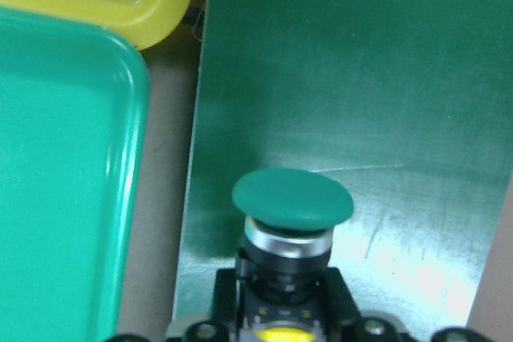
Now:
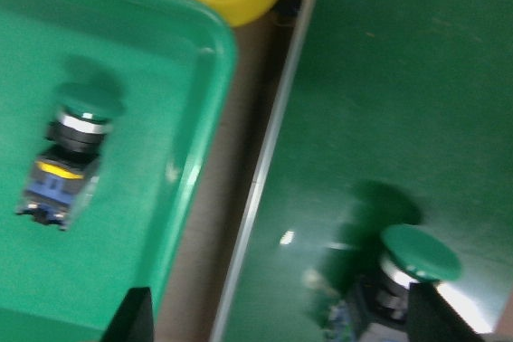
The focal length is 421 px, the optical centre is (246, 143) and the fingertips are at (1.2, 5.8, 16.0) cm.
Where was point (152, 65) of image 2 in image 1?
[71, 96]
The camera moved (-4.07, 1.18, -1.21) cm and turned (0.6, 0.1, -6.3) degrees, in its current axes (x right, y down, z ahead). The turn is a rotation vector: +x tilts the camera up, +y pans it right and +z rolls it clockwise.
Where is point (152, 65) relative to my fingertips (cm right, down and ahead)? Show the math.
Same point in image 1: (71, 96)
Lens distortion: small
With the camera's turn undone = (71, 96) rotated by (-0.6, -0.1, 6.3) degrees = (76, 81)
Disparity in x = 76 - 152 = -76 px
Pixels from centre = 76 - 246 = -170 px
Depth = (focal length * move right - pixels from centre * move ahead) / disparity = (421 * (-4.07) - (-170) * (-1.21)) / (-76) = (-1713.47 - 205.7) / (-76) = -1919.17 / (-76) = 25.3 cm
Right of the camera = (x - centre x) * depth / focal length = (152 - 246) * 25.3 / 421 = -5.6 cm
Down from the camera = (y - centre y) * depth / focal length = (65 - 143) * 25.3 / 421 = -4.7 cm
Offset = (right, down, depth) - fingertips = (-5.6, -4.7, 25.3) - (1.2, 5.8, 16.0) = (-6.8, -10.5, 9.3) cm
Would the fingertips close on that exact spot? no
